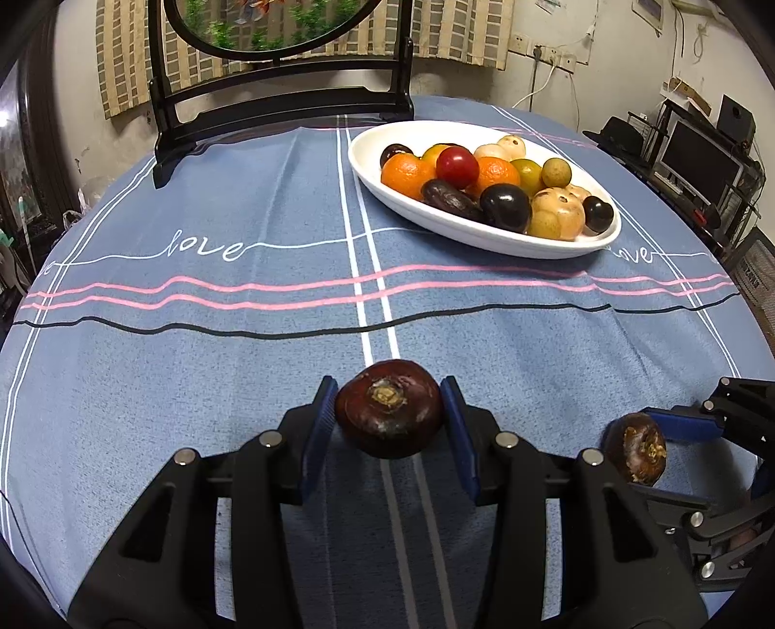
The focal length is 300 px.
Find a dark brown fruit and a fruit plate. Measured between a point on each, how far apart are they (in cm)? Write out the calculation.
Dark brown fruit: pixel (388, 409), depth: about 10.5 cm
Fruit plate: pixel (418, 134), depth: about 29.5 cm
Gap in the image plane: about 23.5 cm
Depth gap = 29.5 - 10.5 = 19.0 cm
Straight-line distance = sqrt(gap in the image plane^2 + depth gap^2) = sqrt(23.5^2 + 19.0^2) = 30.2 cm
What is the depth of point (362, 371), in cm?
12.2
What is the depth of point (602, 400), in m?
0.123
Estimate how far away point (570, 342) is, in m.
0.147
